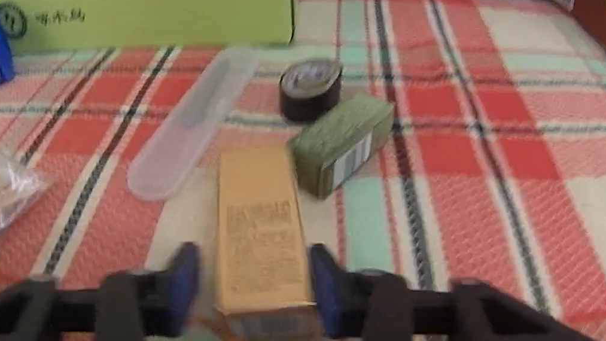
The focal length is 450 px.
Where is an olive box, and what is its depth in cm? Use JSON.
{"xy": [340, 143], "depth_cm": 19.8}
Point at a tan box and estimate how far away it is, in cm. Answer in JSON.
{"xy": [259, 230], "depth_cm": 14.2}
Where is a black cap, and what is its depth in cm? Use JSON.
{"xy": [310, 90], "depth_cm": 24.3}
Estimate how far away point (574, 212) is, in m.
0.176
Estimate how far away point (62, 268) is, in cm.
17.3
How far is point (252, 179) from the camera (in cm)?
15.9
